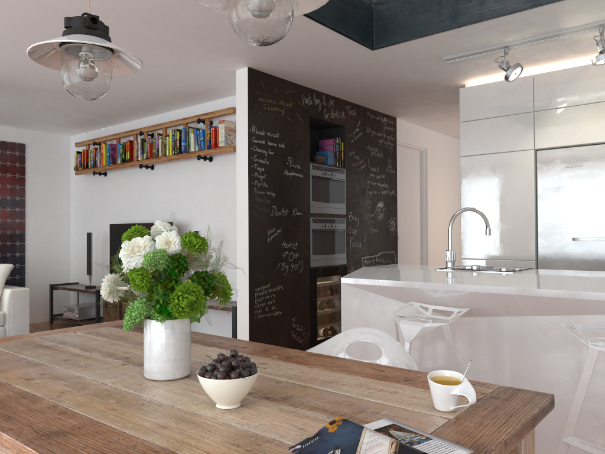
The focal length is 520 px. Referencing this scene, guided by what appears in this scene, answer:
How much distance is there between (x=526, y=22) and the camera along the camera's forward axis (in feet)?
11.2

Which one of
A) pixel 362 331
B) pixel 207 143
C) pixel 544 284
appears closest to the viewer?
pixel 362 331

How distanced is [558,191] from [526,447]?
3.43 meters

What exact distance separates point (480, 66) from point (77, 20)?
3428 mm

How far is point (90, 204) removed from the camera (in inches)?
271

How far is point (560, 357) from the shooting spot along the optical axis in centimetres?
247

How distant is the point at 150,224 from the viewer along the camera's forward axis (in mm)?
5704

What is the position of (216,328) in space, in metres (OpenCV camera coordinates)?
(-0.87, 1.03, 5.31)

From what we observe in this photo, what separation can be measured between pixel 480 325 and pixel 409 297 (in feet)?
1.32

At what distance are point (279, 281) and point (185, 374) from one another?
308 centimetres

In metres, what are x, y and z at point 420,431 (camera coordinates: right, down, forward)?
(0.24, 0.41, 1.05)

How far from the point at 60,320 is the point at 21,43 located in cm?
399

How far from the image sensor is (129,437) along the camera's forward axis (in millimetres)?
1040

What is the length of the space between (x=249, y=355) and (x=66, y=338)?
2.65 feet

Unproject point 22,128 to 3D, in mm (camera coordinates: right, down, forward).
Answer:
(-3578, -1256, 6688)

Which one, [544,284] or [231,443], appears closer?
[231,443]

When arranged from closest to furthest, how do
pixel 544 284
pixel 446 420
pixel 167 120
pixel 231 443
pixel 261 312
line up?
1. pixel 231 443
2. pixel 446 420
3. pixel 544 284
4. pixel 261 312
5. pixel 167 120

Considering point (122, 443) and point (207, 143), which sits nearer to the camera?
point (122, 443)

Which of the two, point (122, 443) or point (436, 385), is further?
point (436, 385)

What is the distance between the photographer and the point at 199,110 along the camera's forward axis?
5.50 metres

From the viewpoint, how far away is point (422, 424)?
3.61 ft

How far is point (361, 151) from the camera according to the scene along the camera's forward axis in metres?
5.59

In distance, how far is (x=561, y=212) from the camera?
13.7 ft
